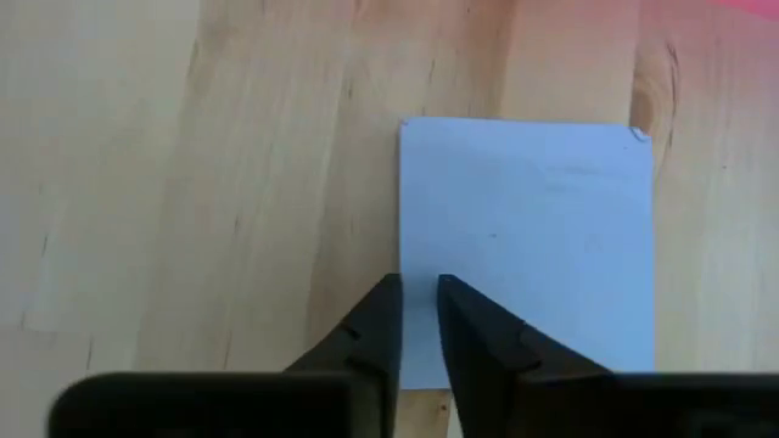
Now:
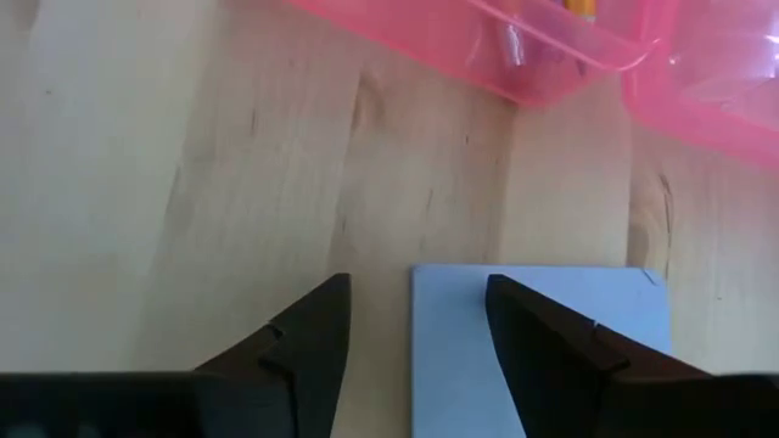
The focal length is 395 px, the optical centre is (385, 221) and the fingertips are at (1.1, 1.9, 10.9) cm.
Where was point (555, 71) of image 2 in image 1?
out of view
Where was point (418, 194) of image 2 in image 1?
[420, 63]
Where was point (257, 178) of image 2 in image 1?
[268, 51]
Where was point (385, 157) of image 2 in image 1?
[388, 31]
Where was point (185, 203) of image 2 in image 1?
[204, 71]
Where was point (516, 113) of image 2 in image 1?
out of view
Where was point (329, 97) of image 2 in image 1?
out of view
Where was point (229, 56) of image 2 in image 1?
out of view
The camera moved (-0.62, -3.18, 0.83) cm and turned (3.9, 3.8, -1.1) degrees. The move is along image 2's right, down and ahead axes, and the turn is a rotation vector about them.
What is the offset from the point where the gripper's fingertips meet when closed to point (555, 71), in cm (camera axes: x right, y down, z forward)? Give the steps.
Match in image 1: out of view, so can't triangulate
Depth by eye ≈ 11.6 cm
Right of the camera = (x - centre x) · depth / focal length = (555 - 385) · 11.6 / 395 = 5.0 cm
Down from the camera = (y - centre y) · depth / focal length = (71 - 221) · 11.6 / 395 = -4.4 cm
From the fingertips = (right, down, depth) - fingertips = (5.0, -4.4, 11.6) - (1.1, 1.9, 10.9) = (3.9, -6.3, 0.7) cm
Would closing now pinch that exact spot? no
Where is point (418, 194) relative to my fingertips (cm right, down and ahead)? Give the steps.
Match in image 1: (420, 63)
Lens distortion: small
Without the rotation = (420, 63) rotated by (-3.9, -3.8, 1.1) degrees = (396, 94)
Shift in y = 94 - 194 = -100 px
Pixels from centre = 94 - 221 = -127 px
Depth = (focal length · move down - pixels from centre · move ahead) / shift = (395 · (-3.18) - (-127) · 0.83) / (-100) = (-1256.1 - (-105.41)) / (-100) = -1150.69 / (-100) = 11.5 cm
Right of the camera = (x - centre x) · depth / focal length = (418 - 385) · 11.5 / 395 = 1.0 cm
Down from the camera = (y - centre y) · depth / focal length = (194 - 221) · 11.5 / 395 = -0.8 cm
From the fingertips = (right, down, depth) - fingertips = (1.0, -0.8, 11.5) - (1.1, 1.9, 10.9) = (-0.1, -2.7, 0.6) cm
Would closing now pinch that exact spot? no
